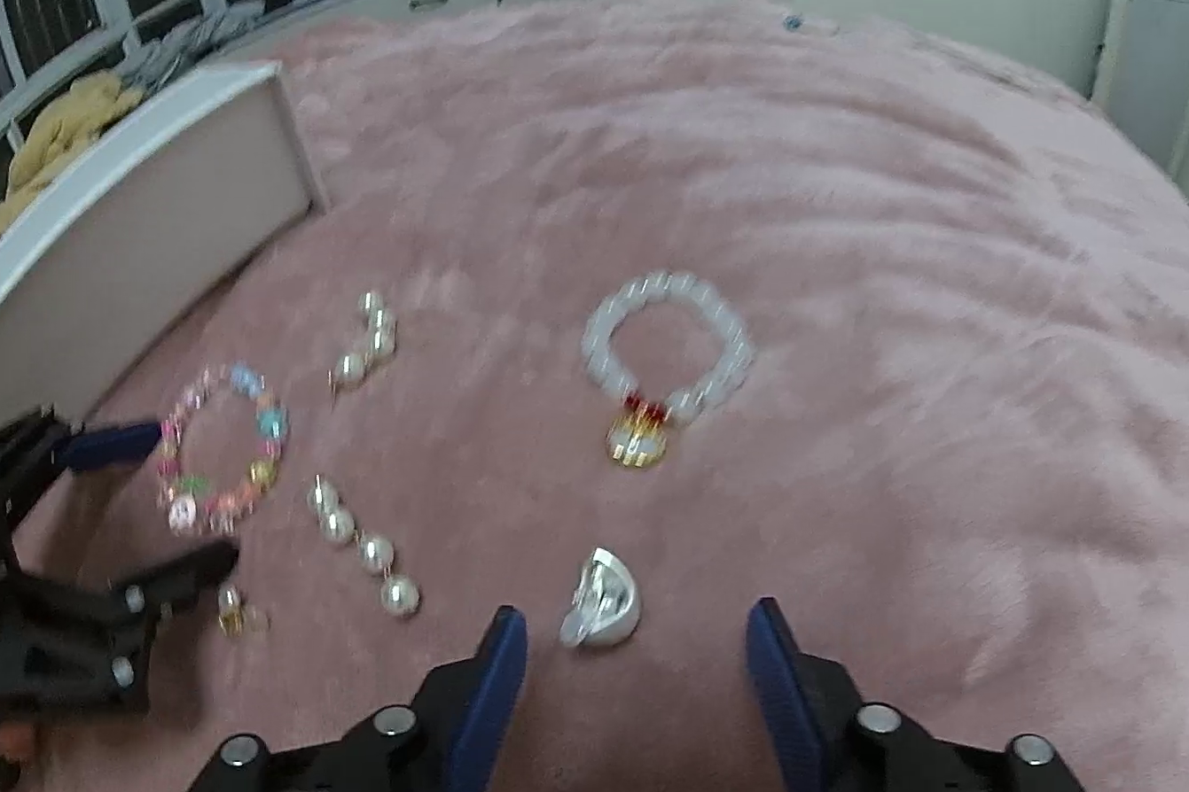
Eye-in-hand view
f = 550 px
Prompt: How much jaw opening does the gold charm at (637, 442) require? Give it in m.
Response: around 0.019 m

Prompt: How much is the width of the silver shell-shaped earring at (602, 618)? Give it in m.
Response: around 0.019 m

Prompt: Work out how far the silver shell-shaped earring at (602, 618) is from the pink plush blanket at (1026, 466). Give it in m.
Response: around 0.140 m

